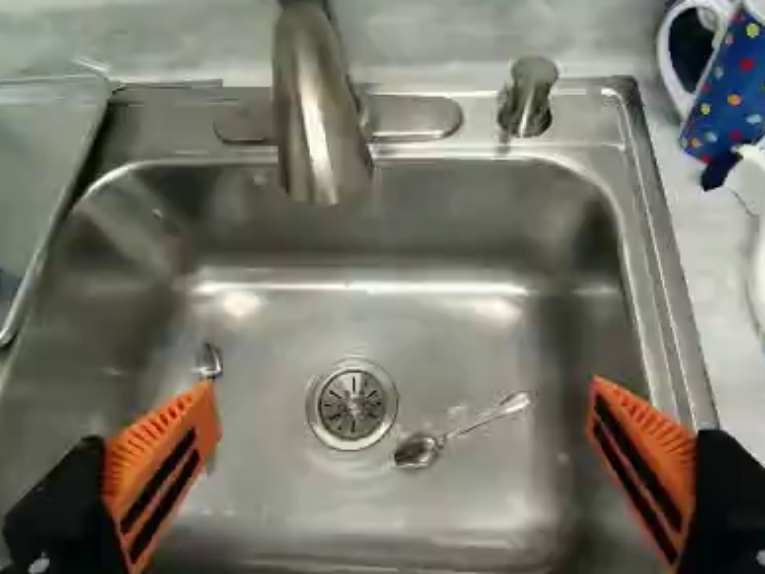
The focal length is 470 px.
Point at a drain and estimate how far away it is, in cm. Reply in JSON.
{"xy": [351, 401], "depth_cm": 59.4}
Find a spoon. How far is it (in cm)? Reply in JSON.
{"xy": [417, 450], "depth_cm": 55.8}
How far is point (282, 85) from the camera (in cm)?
25.2
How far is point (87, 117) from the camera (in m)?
0.523
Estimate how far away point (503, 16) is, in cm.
47.2
